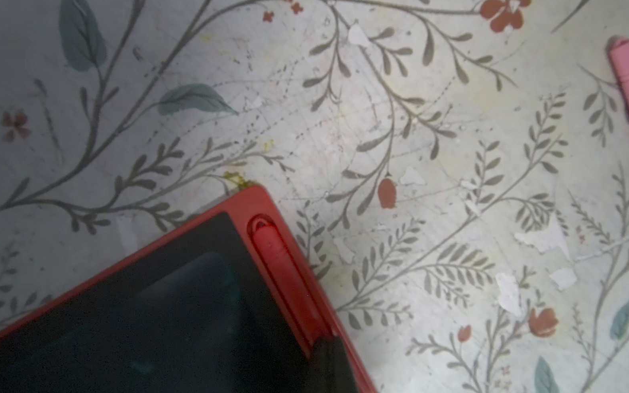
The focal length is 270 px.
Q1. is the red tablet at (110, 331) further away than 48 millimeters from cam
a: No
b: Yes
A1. b: Yes

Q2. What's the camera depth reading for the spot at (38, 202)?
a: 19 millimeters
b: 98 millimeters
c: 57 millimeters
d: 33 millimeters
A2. b: 98 millimeters

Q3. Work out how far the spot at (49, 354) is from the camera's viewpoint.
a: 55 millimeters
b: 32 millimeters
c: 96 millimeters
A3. c: 96 millimeters

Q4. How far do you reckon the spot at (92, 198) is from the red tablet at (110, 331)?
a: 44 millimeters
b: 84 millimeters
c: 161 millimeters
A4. a: 44 millimeters

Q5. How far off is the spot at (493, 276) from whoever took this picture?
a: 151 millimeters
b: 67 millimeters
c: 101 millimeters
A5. c: 101 millimeters

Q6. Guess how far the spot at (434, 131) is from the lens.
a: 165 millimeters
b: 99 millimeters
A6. b: 99 millimeters

